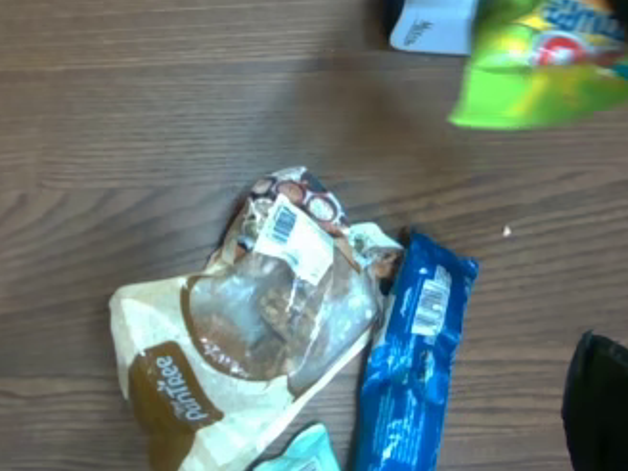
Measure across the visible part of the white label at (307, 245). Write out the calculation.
Real size ≈ 4.8 cm
Opposite edges: (267, 222), (331, 259)
Size in pixels = √((331 − 267)² + (259 − 222)²) = 74 px
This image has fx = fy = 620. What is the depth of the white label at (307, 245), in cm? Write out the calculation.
Depth = focal length × real size / size in pixels = 620 × 4.8 / 74 = 40.2 cm
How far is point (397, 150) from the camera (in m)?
0.453
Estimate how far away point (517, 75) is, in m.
0.256
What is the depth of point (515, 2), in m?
0.233
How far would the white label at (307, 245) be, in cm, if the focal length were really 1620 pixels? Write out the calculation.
Depth = focal length × real size / size in pixels = 1620 × 4.8 / 74 = 105.1 cm
